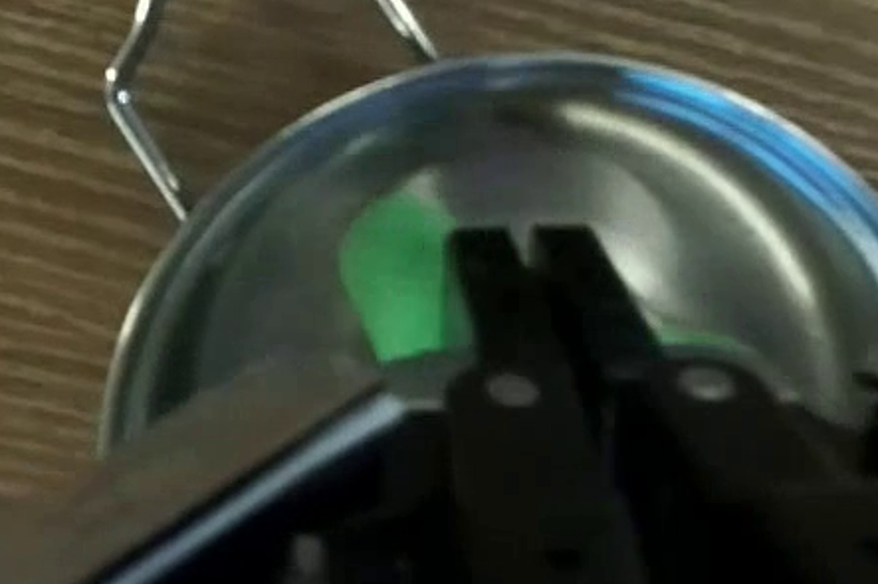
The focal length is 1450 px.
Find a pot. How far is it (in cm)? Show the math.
Pixel: (548, 137)
Edges: (156, 190), (848, 166)
Size in pixels = √((848 - 156)² + (190 - 166)²) = 692 px
True size ≈ 8.7 cm
Depth = focal length × true size / size in pixels = 1450 × 8.7 / 692 = 18.2 cm
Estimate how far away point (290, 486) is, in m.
0.109
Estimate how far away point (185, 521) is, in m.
0.102
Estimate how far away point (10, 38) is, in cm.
19.5
